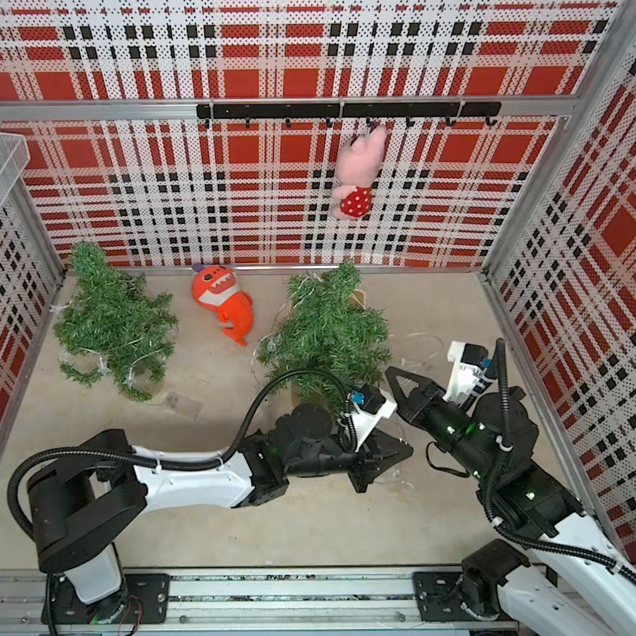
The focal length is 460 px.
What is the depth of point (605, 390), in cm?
88.0
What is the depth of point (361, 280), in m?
0.70
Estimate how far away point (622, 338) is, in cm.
83.4
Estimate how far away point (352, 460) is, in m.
0.66
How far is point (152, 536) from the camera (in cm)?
82.0
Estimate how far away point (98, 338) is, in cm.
82.8
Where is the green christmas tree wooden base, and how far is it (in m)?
(119, 327), 0.776 m
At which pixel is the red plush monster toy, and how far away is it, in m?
(217, 288), 1.088 m
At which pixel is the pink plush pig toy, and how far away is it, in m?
(359, 162), 0.943 m
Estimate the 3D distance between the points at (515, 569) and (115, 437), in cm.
58.3
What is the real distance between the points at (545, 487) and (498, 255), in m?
0.81
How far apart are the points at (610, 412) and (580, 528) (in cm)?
47.6
